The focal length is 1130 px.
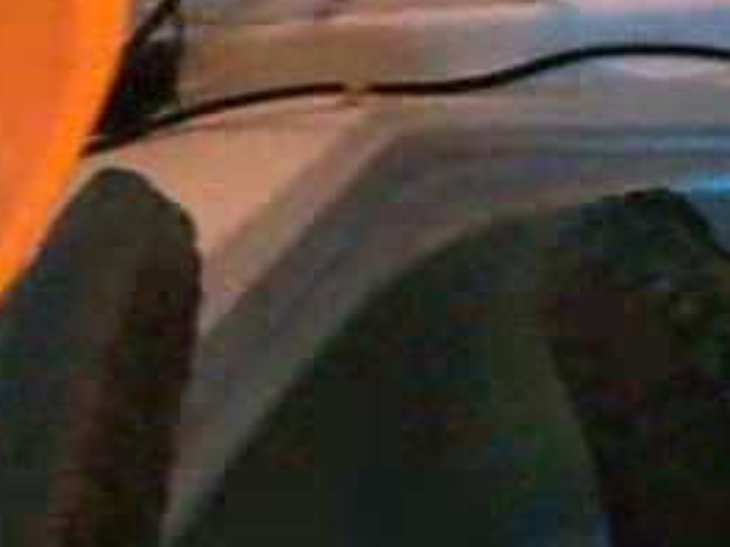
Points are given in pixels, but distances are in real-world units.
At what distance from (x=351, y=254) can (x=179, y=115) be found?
170 millimetres

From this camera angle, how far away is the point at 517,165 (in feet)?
1.392

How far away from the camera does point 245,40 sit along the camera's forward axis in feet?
1.749

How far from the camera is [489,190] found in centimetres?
41.2

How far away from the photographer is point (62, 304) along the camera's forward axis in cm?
7.6

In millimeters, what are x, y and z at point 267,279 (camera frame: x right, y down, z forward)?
(-33, 2, 374)

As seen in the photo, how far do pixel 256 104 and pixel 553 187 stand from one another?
16.6 cm

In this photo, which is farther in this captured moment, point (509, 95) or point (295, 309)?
point (509, 95)

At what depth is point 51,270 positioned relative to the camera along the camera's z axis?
0.081 m

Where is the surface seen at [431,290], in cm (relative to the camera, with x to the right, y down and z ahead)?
(2.2, 0.5, 38.0)

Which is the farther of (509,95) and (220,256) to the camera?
(509,95)

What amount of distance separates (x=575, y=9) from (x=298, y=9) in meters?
0.133

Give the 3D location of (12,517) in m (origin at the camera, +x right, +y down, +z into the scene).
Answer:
(-0.019, 0.013, 0.060)

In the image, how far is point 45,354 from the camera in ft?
0.231

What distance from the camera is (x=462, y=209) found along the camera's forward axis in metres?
0.401

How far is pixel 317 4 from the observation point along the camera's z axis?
1.696ft

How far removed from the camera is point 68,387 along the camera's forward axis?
68 millimetres

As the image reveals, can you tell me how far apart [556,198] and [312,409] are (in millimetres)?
128

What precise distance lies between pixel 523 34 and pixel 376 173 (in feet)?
0.338

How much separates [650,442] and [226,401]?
235 millimetres
